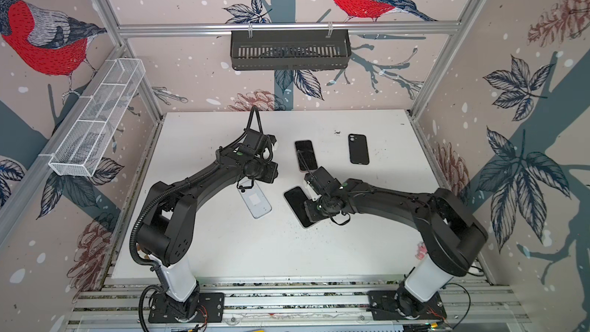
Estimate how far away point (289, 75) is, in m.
1.13
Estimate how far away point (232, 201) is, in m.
0.95
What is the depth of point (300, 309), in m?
0.76
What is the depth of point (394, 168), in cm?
104.8
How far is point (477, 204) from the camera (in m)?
0.89
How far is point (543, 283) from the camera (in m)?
0.67
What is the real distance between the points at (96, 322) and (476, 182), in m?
1.22
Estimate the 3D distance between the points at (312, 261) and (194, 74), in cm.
84.4
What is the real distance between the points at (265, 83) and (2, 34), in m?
0.79
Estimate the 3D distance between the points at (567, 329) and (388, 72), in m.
0.89
